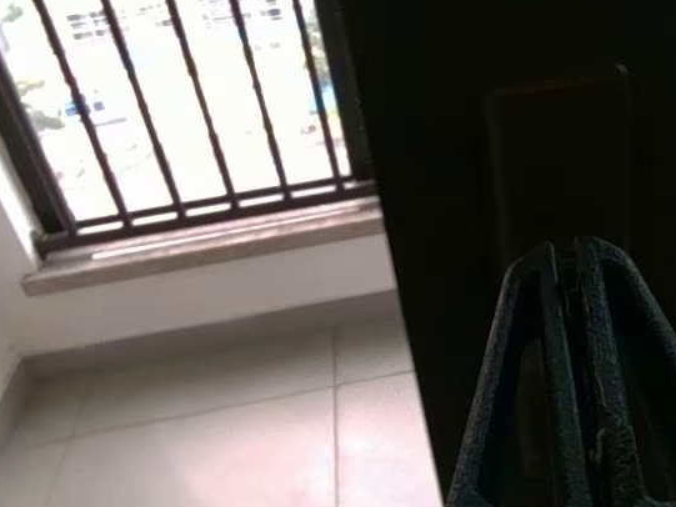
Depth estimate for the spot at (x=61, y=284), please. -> 199.9 cm
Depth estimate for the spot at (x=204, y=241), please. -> 199.3 cm
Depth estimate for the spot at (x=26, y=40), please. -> 196.7 cm
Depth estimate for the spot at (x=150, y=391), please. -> 192.2 cm
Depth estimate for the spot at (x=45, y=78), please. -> 200.6 cm
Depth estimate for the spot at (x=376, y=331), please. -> 189.0 cm
